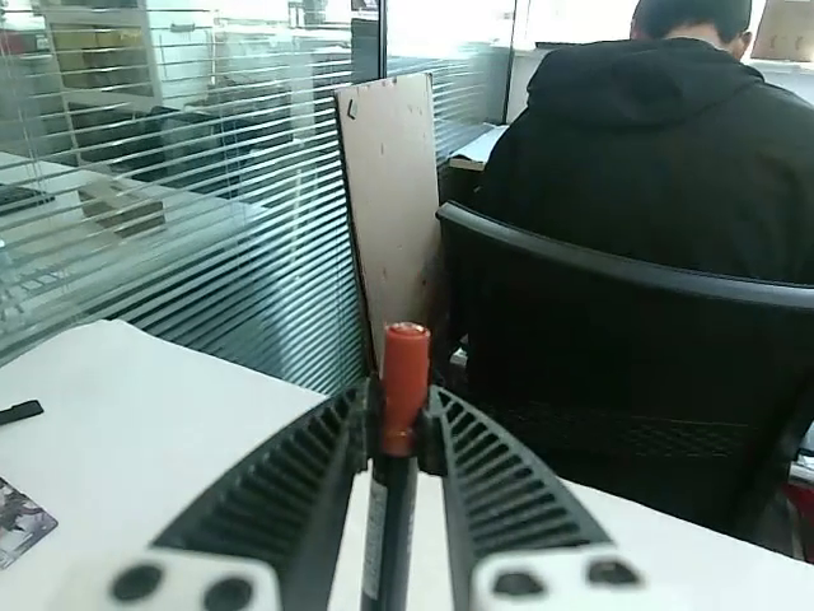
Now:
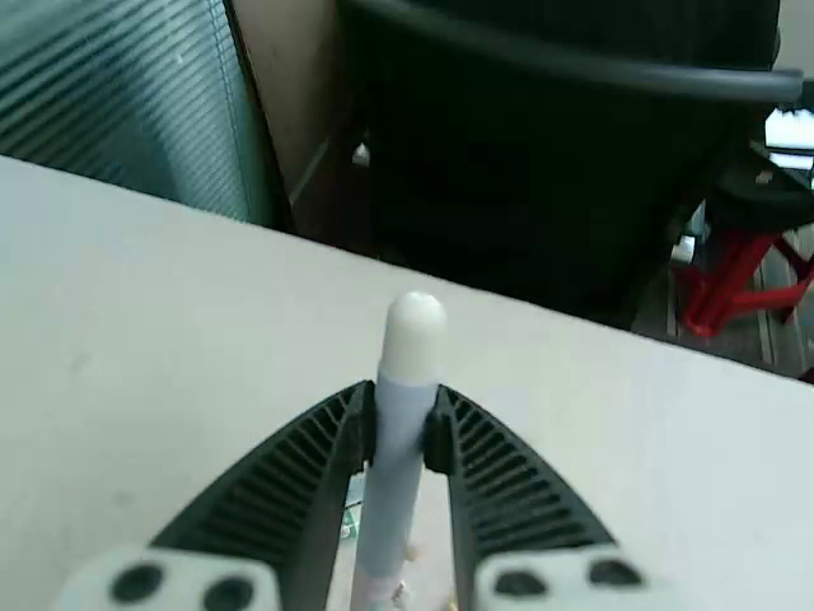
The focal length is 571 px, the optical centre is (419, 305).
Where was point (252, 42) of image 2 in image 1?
[367, 263]
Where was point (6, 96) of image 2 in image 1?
[157, 296]
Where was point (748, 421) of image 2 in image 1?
out of view
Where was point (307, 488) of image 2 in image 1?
on the gripper
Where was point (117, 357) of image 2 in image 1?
hidden
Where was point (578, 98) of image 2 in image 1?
[676, 309]
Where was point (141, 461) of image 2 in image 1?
out of view
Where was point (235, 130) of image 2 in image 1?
[339, 336]
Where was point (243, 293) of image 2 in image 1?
hidden
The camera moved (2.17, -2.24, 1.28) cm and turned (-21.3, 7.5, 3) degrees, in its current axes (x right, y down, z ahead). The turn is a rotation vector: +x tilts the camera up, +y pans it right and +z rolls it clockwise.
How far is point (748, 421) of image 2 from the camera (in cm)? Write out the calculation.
In image 1: out of view, so can't triangulate
Estimated depth ≈ 46.9 cm
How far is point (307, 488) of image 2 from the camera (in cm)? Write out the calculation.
In image 1: it moves with the camera, so can't triangulate
Estimated depth ≈ 9.8 cm
